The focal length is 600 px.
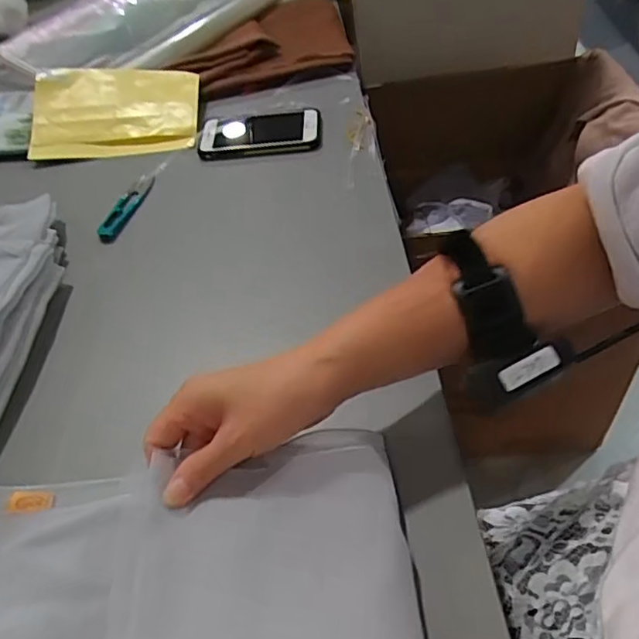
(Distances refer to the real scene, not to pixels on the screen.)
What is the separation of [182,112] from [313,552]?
0.54 meters

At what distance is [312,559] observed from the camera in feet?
1.18

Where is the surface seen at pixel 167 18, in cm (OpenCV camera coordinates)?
(-24.6, -48.7, 97.4)

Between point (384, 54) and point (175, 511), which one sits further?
point (384, 54)

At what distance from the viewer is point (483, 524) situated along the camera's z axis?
512mm

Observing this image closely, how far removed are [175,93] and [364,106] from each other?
0.23m

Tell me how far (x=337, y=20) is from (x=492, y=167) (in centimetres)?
42.1

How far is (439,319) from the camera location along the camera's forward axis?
38.6 centimetres

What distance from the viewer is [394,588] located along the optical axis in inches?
13.94

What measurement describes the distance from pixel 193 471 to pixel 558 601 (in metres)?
0.25

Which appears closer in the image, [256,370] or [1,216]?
[256,370]

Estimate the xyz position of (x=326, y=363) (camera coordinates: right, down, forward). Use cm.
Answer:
(0.4, 2.7, 36.8)

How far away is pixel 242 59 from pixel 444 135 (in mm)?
420

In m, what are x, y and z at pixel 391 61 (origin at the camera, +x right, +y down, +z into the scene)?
(0.142, -0.507, 1.183)

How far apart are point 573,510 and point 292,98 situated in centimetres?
54.2

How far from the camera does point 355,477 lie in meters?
0.39

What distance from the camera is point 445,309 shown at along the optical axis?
383 millimetres

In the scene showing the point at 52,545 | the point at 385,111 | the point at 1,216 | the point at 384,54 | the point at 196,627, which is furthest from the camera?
the point at 384,54

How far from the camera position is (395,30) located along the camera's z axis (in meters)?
1.06

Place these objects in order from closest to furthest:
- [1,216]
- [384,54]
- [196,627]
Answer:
[196,627] → [1,216] → [384,54]

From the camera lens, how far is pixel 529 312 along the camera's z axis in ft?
1.28

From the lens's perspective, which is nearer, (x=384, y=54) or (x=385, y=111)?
(x=385, y=111)

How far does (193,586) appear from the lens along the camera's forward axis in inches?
13.99
